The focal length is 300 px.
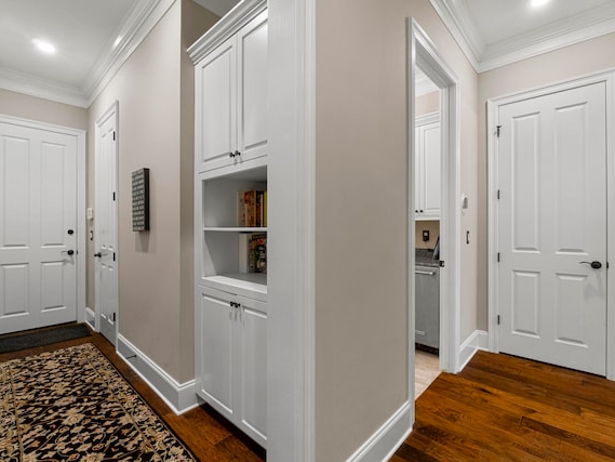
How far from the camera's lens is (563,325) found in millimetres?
2541

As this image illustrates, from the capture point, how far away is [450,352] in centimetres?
244

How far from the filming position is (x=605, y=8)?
2.29m

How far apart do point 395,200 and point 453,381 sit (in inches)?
63.3

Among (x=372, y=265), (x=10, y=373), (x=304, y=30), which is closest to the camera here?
(x=304, y=30)

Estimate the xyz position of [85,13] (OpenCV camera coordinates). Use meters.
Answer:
(-1.77, -1.74, 2.42)

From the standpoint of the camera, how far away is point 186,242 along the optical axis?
1.94m

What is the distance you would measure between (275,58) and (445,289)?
2.08 m

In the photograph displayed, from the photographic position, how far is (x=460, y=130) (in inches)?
98.9

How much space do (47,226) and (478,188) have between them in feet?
15.8

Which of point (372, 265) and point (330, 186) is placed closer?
point (330, 186)

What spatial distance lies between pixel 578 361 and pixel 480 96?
2.49 metres

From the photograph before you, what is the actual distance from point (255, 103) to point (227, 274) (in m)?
1.08

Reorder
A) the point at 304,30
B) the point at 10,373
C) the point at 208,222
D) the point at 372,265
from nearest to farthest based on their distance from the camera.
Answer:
the point at 304,30
the point at 372,265
the point at 208,222
the point at 10,373

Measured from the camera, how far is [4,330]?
335cm

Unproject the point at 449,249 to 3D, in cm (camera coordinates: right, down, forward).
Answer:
(113, 15, 242)

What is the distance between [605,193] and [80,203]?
5.38m

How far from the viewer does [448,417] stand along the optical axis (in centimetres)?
188

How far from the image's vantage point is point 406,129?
5.75 ft

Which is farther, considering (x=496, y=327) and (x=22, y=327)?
(x=22, y=327)

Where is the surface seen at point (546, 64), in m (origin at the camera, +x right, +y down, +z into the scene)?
(2.07, -1.45, 2.63)

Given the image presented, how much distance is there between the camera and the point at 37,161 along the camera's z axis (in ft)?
11.6

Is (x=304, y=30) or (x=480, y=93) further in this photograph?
(x=480, y=93)
